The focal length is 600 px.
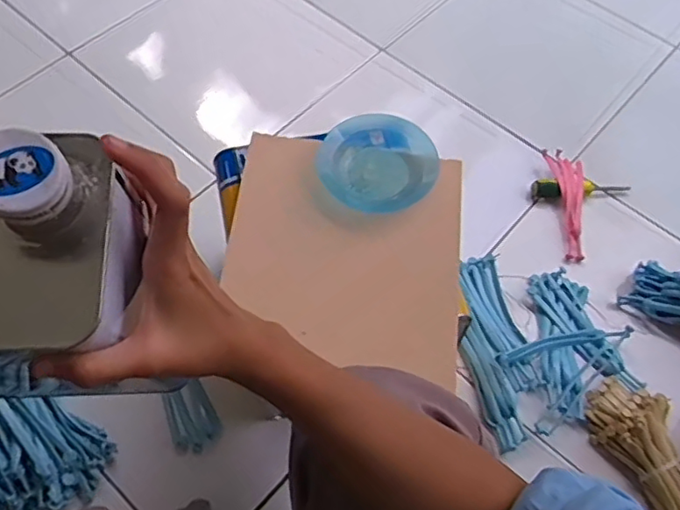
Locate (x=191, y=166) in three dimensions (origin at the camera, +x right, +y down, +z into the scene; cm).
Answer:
(-24.1, -14.5, 98.9)

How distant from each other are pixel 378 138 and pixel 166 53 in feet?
3.023

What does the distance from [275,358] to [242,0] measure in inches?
41.29

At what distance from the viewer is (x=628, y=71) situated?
1.170m

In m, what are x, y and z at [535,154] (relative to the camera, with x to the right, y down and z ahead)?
(0.309, -0.159, 0.945)

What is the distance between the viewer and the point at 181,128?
5.084 feet

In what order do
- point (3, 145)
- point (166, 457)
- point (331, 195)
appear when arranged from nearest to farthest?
1. point (3, 145)
2. point (331, 195)
3. point (166, 457)

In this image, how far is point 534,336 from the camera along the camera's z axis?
31.70 inches

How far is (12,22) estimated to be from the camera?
3.692ft

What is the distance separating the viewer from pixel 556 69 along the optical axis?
128.6 centimetres

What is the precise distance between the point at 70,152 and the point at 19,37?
3.285 ft

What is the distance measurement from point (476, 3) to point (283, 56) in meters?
0.441

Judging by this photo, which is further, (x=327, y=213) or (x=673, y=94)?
(x=673, y=94)

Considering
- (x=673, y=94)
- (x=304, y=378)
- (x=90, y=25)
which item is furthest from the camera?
(x=90, y=25)

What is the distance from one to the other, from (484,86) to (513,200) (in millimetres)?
555

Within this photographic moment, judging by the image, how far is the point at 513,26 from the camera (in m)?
1.278

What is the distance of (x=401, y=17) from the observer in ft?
4.812

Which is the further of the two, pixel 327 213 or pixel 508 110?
pixel 508 110

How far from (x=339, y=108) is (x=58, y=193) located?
0.964 meters

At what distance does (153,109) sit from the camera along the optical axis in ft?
5.034

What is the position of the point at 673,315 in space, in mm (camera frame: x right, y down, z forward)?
(446, 81, 795)

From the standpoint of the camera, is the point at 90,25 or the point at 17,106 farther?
the point at 90,25

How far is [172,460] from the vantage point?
2.434 ft
